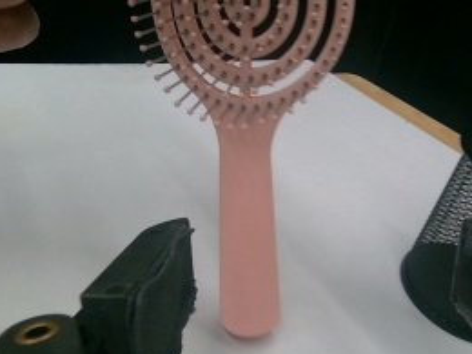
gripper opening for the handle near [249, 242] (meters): 0.02
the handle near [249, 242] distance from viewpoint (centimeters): 16
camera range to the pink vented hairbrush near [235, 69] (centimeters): 15
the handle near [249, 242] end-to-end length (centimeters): 9
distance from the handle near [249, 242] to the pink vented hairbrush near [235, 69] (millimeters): 67
